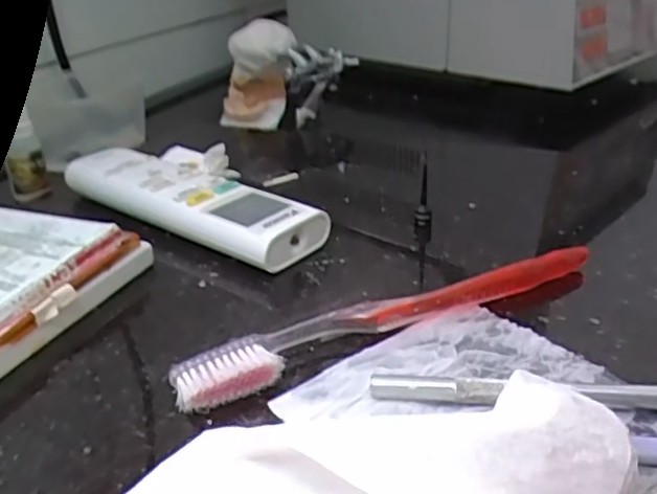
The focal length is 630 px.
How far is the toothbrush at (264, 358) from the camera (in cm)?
25.5
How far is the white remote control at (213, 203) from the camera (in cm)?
35.1
